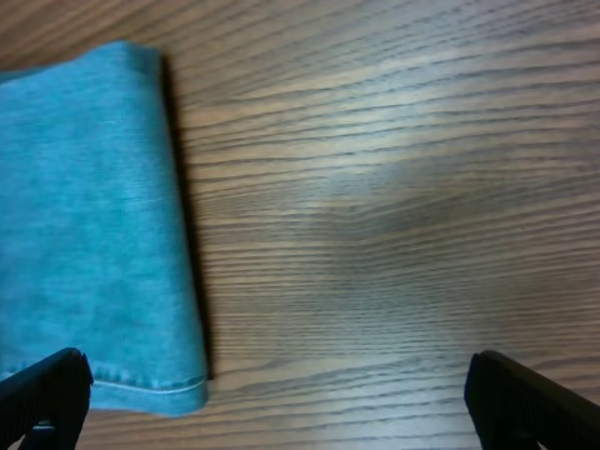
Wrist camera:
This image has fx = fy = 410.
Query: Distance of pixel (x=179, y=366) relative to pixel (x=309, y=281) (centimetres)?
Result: Just about 9.2 cm.
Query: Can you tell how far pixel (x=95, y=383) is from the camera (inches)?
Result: 10.0 in, roughly.
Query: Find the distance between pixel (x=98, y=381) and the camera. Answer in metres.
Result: Roughly 0.252 m from the viewpoint.
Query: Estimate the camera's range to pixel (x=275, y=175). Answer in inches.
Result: Looks like 9.3 in.
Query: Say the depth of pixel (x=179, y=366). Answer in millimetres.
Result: Depth: 236 mm.
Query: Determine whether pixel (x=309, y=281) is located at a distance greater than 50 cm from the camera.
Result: No
